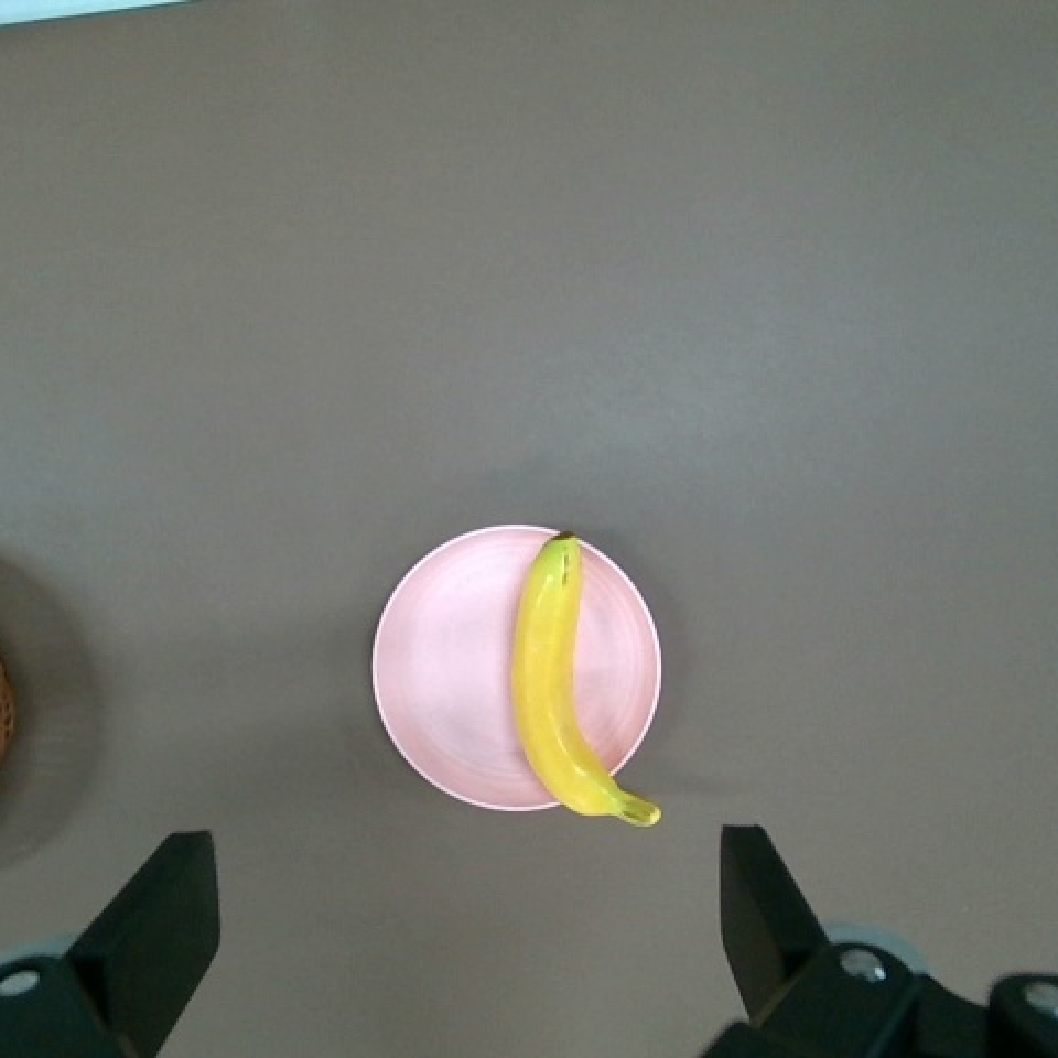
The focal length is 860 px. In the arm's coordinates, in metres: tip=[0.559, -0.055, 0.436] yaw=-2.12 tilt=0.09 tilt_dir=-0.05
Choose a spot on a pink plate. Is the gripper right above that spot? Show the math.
Pink plate: at (444, 638)
Where the gripper would land: (532, 602)
Offset right in the image: about -0.063 m
Offset up in the image: about -0.029 m
Image right, in the arm's axes = (cos(yaw), sin(yaw)) = (cos(-2.12), sin(-2.12)) = (-0.522, -0.853)
Image up, in the arm's axes = (-sin(yaw), cos(yaw)) = (0.853, -0.522)
Move = offset right * image right + offset up * image up = -0.063 * (-0.522, -0.853) + (-0.029) * (0.853, -0.522) = (0.008, 0.069) m
Goal = tip + move = (0.559, -0.055) + (0.008, 0.069) = (0.567, 0.014) m
Length of the move = sqrt(0.008^2 + 0.069^2) = 0.069 m
Lined up (within 0.02 m)? 0.069 >= 0.02, so no
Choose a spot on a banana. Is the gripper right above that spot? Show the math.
Banana: at (560, 759)
Where the gripper would land: (532, 602)
Offset right in the image: about 0.018 m
Offset up in the image: about -0.104 m
Image right, in the arm's axes = (cos(yaw), sin(yaw)) = (cos(-2.12), sin(-2.12)) = (-0.522, -0.853)
Image up, in the arm's axes = (-sin(yaw), cos(yaw)) = (0.853, -0.522)
Move = offset right * image right + offset up * image up = 0.018 * (-0.522, -0.853) + (-0.104) * (0.853, -0.522) = (-0.098, 0.039) m
Goal = tip + move = (0.559, -0.055) + (-0.098, 0.039) = (0.461, -0.016) m
Length of the move = sqrt((-0.098)^2 + 0.039^2) = 0.105 m
Lined up (within 0.02 m)? 0.105 >= 0.02, so no
